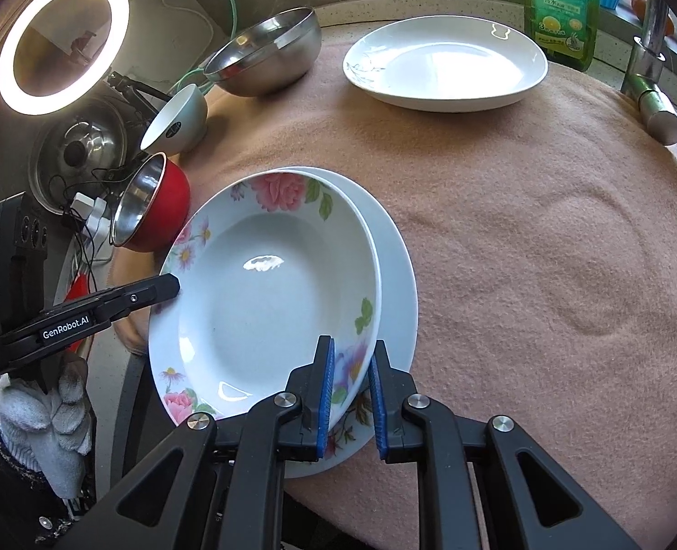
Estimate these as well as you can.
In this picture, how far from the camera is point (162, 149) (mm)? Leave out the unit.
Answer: 268
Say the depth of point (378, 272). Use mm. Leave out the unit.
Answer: 114
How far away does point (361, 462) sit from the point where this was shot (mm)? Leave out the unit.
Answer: 137
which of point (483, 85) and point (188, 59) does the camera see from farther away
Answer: point (188, 59)
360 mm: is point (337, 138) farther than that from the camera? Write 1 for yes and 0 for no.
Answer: 0
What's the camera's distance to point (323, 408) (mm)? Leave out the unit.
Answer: 78
